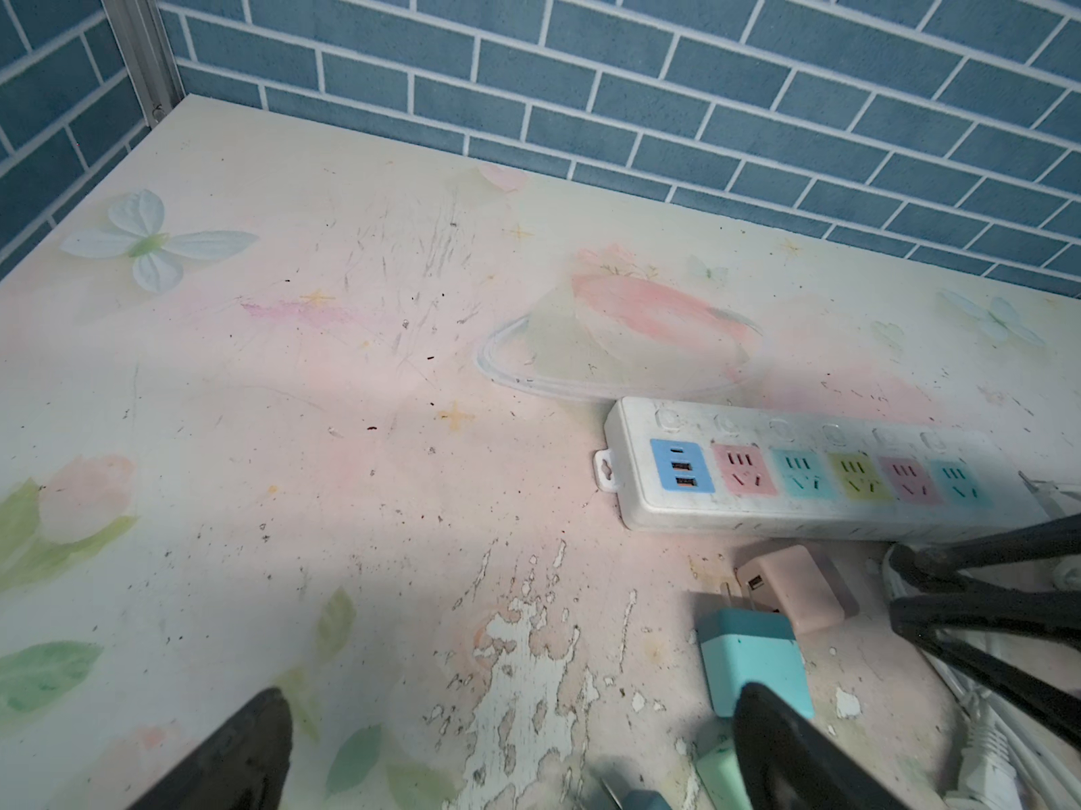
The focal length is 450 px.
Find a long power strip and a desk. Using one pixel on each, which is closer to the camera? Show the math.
Long power strip: at (753, 427), depth ~ 30.5 cm
Desk: at (229, 420), depth ~ 26.4 cm
Depths: 26.4 < 30.5
Answer: desk
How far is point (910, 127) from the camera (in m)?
0.489
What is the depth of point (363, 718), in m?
0.197
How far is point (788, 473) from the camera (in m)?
0.288
